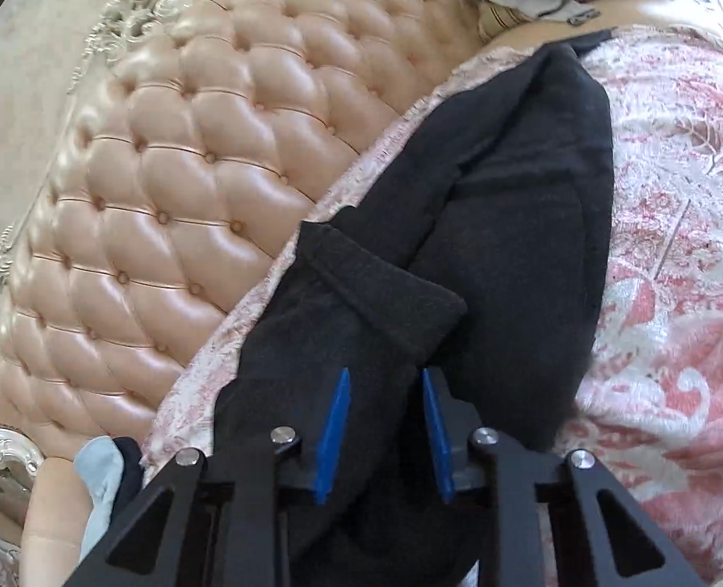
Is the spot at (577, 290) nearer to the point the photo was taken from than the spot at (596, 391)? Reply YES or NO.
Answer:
NO.
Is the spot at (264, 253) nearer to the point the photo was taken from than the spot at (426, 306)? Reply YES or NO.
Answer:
NO.
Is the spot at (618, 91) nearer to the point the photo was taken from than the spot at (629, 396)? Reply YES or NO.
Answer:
NO.
